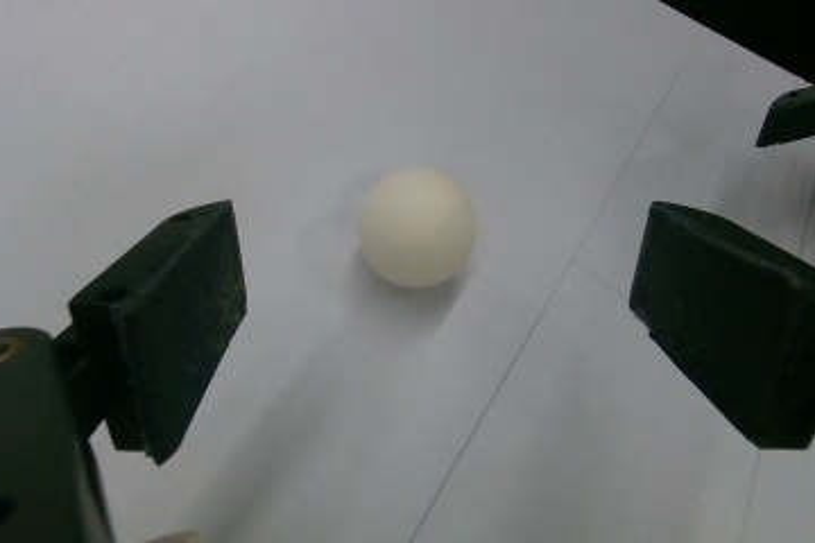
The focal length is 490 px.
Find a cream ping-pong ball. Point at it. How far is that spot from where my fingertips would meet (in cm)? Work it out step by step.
Where the fingertips would meet: at (428, 250), depth ≈ 10.8 cm
Cream ping-pong ball: at (419, 229), depth ≈ 14.8 cm
Forward = object depth - fingertip depth = 14.8 - 10.8 = 4.0 cm
Right of the fingertips ≈ -0.1 cm
Down from the fingertips ≈ -0.8 cm
Total distance = √(forward² + right² + down²) = √(4.0² + (-0.1)² + (-0.8)²) = 4.1 cm
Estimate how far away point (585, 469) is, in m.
0.16
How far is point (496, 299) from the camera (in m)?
0.18
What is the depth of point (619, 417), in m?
0.17
